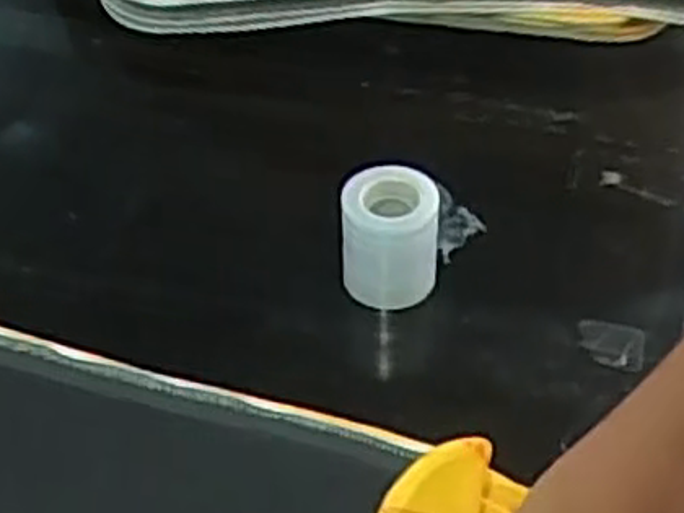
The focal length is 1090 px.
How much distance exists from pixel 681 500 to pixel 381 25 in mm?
533

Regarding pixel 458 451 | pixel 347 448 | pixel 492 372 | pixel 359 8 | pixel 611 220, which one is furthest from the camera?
pixel 359 8

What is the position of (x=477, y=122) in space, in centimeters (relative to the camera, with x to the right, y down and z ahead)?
(9.9, -9.7, 78.9)

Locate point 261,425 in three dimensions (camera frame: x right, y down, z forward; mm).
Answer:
(-38, 81, 530)

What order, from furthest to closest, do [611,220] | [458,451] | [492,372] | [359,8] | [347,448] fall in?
1. [359,8]
2. [611,220]
3. [492,372]
4. [347,448]
5. [458,451]

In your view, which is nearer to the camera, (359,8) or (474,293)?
(474,293)

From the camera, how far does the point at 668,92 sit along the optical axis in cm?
82.0

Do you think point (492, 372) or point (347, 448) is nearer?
point (347, 448)

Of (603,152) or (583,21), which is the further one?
(583,21)

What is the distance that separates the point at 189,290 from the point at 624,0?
0.400m

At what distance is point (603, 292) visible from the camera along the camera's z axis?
65.5 cm

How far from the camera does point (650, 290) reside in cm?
65.7

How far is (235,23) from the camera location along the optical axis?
0.832 metres

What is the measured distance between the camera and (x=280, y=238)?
0.679 m

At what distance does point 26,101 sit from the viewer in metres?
0.813

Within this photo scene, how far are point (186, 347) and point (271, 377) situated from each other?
5.7cm

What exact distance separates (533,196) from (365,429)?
0.260 metres

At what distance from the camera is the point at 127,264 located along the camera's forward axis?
0.687 meters

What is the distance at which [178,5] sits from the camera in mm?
841

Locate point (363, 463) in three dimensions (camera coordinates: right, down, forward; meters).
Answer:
(0.011, 0.097, 0.512)

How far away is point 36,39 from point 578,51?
0.429 m

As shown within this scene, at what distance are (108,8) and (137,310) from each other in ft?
0.942

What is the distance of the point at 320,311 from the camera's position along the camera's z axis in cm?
65.4
